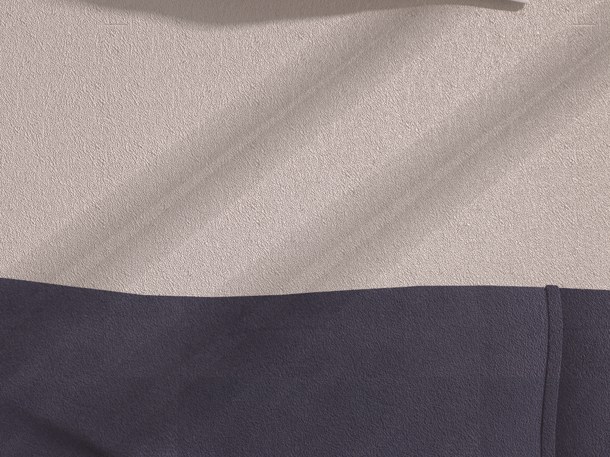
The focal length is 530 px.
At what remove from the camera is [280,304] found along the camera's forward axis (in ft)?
2.94

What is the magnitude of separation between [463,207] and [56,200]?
695 millimetres

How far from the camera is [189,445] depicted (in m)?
0.87

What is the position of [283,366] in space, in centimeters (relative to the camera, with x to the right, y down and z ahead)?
(-4, 23, 88)

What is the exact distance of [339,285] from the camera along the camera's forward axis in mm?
902

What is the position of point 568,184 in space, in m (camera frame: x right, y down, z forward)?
(0.45, -0.08, 0.90)

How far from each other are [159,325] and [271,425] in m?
0.25

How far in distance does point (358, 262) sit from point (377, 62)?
0.34m

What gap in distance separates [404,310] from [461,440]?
0.23m

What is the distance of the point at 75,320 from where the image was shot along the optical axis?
2.91 ft

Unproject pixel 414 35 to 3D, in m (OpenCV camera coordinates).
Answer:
(0.19, -0.33, 0.90)

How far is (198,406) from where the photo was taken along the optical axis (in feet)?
2.86

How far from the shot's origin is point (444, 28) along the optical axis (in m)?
0.90

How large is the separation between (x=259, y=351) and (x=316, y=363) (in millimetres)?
96

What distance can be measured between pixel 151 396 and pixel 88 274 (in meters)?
0.23

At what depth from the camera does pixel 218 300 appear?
0.90m

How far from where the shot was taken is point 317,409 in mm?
875

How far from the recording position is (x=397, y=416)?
0.87m
